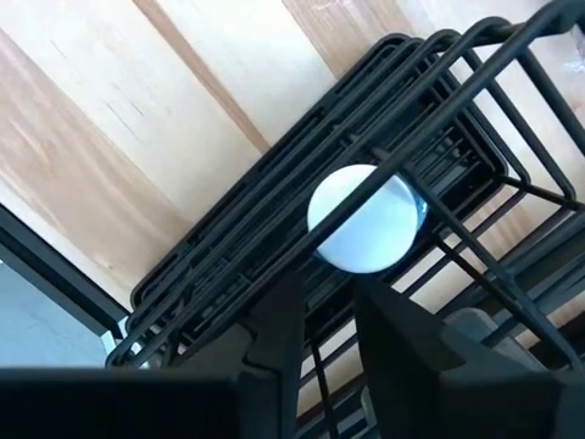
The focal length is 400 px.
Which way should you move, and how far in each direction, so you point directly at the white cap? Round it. right: 1 centimetre / up: 2 centimetres
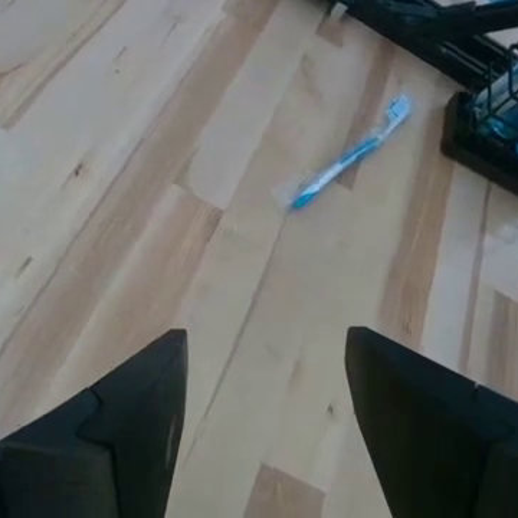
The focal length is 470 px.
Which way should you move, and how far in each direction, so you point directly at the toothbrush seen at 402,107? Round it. right: 15 centimetres / up: 4 centimetres
